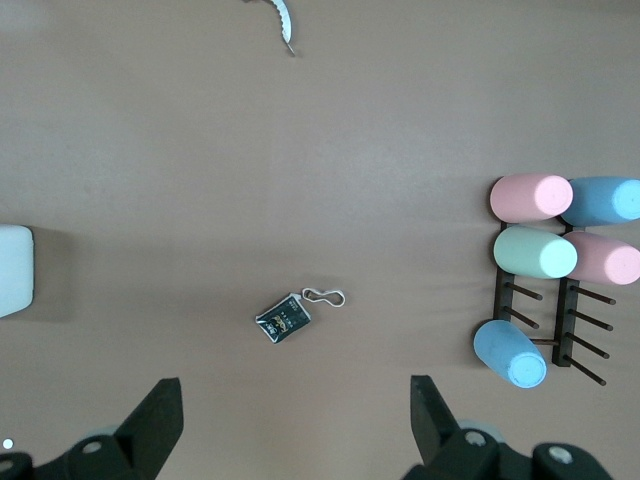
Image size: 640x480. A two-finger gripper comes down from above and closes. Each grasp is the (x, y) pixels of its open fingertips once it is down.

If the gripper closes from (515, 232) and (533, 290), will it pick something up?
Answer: No

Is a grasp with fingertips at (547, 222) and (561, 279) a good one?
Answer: Yes

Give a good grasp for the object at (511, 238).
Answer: [[537, 226], [556, 280]]

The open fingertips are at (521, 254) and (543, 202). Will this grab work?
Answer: No

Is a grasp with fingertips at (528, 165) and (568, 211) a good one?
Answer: Yes

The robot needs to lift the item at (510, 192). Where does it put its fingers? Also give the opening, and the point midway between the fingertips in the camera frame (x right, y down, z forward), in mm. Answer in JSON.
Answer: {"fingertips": [[533, 226], [535, 167]], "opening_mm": 84, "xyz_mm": [300, -63, 544]}

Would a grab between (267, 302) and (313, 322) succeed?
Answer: Yes

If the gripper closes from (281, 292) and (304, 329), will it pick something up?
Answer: Yes

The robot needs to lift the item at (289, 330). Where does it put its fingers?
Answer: [[272, 299], [297, 334]]

